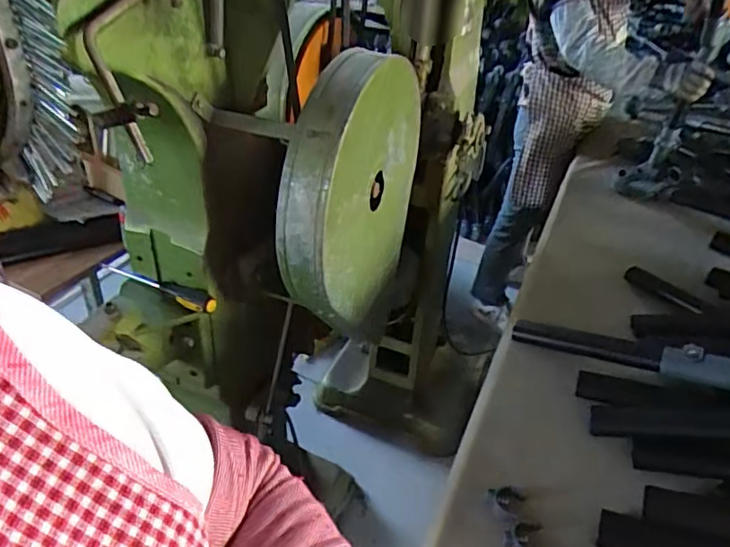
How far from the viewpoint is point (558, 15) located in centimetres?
154.6

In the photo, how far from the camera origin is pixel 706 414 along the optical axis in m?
0.800

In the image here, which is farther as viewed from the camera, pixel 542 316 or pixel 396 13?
pixel 396 13

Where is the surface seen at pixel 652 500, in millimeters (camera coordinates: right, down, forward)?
(374, 296, 743)

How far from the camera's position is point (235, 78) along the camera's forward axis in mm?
931

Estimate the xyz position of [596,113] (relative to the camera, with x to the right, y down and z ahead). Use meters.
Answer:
(0.686, -0.474, 1.690)

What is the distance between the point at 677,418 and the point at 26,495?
0.850m

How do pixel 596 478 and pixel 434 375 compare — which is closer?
pixel 596 478

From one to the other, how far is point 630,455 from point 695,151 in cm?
105.4

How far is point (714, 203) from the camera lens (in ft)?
4.458

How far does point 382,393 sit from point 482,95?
1.385m

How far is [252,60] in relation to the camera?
0.874 m

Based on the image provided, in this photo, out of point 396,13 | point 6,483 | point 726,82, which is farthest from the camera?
point 726,82

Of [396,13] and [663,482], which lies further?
[396,13]

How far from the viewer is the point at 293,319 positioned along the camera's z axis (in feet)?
3.942

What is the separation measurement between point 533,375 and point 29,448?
2.728ft

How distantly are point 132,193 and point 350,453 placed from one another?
1.166m

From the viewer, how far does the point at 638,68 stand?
1.503 m

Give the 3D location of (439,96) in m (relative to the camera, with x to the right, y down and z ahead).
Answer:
(0.152, -0.359, 1.158)

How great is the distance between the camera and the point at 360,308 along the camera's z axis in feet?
3.395

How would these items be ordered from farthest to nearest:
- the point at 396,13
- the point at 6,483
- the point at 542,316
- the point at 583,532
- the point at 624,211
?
the point at 624,211 > the point at 396,13 > the point at 542,316 > the point at 583,532 > the point at 6,483

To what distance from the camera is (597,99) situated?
165.6 cm

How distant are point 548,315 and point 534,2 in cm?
94.2
